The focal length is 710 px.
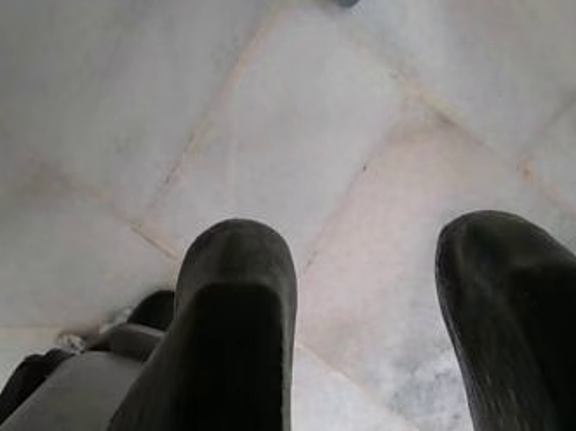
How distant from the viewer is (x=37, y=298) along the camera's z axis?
1.991 feet

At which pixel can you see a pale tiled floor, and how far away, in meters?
(493,28), 0.656 meters

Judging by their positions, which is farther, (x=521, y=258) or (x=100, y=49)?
(x=100, y=49)

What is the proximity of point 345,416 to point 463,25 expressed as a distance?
0.373 meters

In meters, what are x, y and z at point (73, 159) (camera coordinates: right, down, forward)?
(-0.189, -0.050, 0.617)

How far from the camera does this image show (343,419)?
0.636 meters

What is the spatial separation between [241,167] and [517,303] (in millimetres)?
563

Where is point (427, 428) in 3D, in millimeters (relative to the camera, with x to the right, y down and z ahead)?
(126, 194, 642)

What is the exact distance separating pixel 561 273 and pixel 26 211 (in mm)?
590

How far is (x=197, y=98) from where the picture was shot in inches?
24.94

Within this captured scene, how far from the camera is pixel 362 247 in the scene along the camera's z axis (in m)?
0.640

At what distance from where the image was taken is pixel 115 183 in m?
0.617

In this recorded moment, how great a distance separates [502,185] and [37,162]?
0.419m

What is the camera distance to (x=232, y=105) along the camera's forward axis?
637 millimetres

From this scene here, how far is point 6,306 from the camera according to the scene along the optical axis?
0.605 metres

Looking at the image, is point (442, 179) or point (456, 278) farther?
point (442, 179)

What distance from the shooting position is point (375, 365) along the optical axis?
25.15 inches
